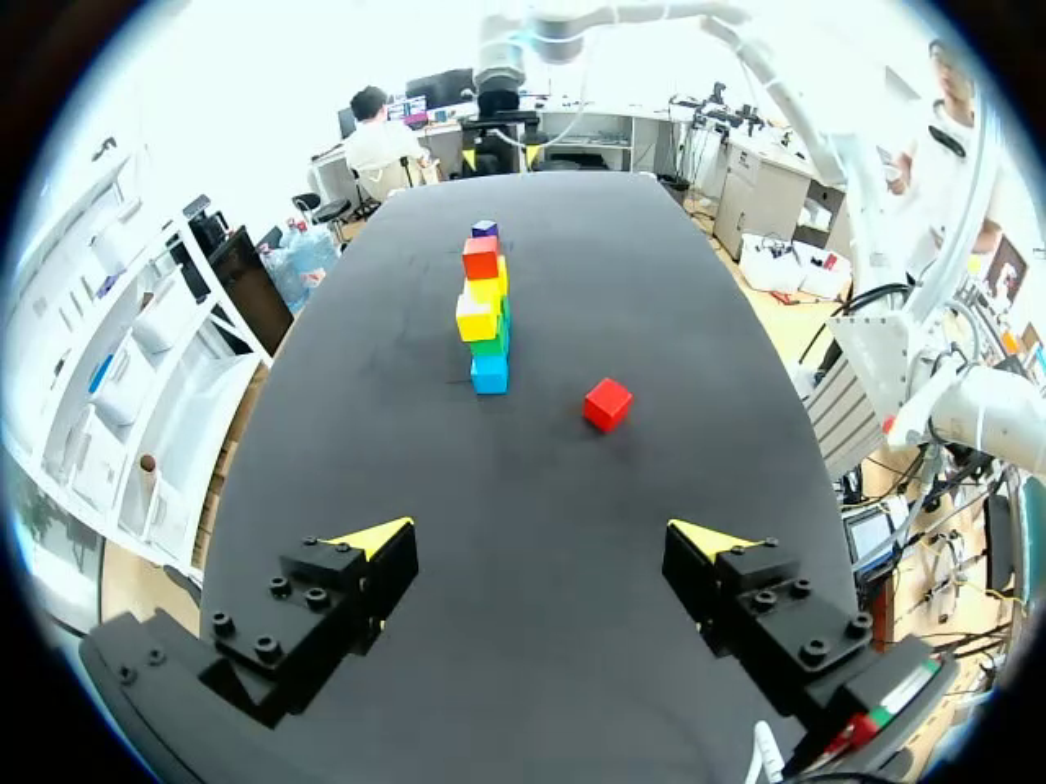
Input: Could a parallel gripper set to 20 mm close around the red cube at <608, 400>? (yes/no)
Output: no
Input: In this picture, how far from the camera is the red cube at <608, 400>? I need it in millimetres. Leave out the unit.
Output: 293
Input: Based on this photo, what's the distance between the red cube at <608, 400> and the blue cube at <487, 368>? I need it in millimetres. Leave out the unit.
Output: 115
